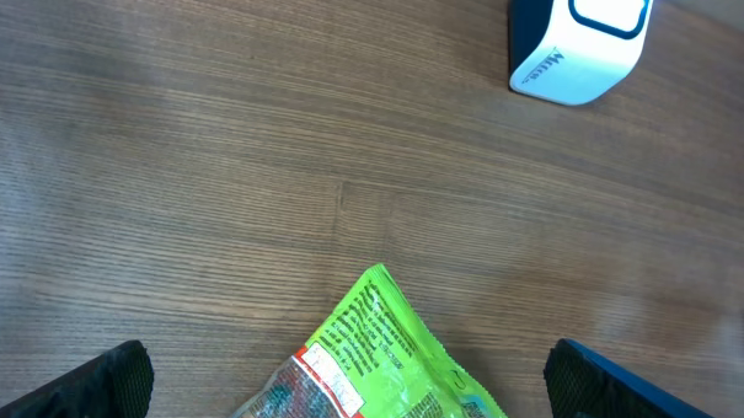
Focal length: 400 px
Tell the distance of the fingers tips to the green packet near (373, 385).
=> Around 14.5 cm to the green packet near (373, 385).
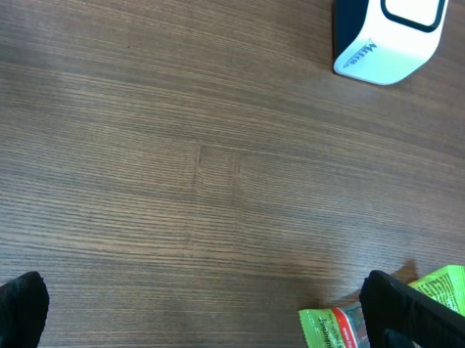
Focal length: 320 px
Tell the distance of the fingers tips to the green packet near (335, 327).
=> Around 21.0 cm to the green packet near (335, 327).
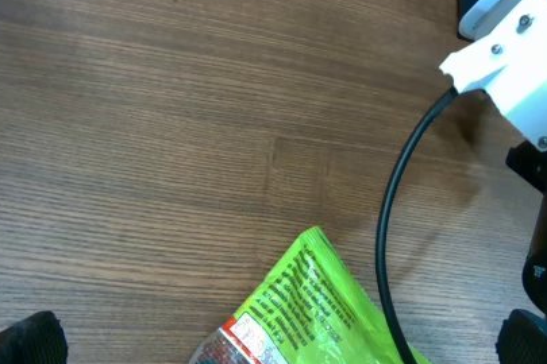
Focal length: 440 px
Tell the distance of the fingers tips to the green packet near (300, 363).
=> Around 14.3 cm to the green packet near (300, 363).
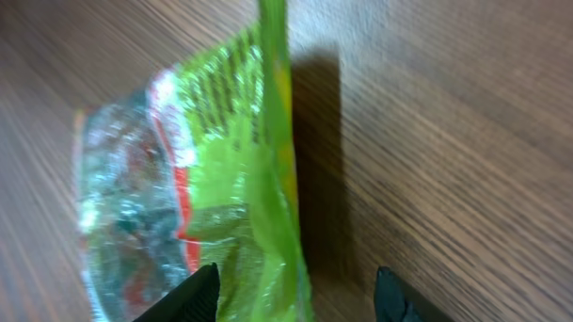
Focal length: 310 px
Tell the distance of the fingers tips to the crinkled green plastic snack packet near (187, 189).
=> Around 6.9 cm to the crinkled green plastic snack packet near (187, 189).
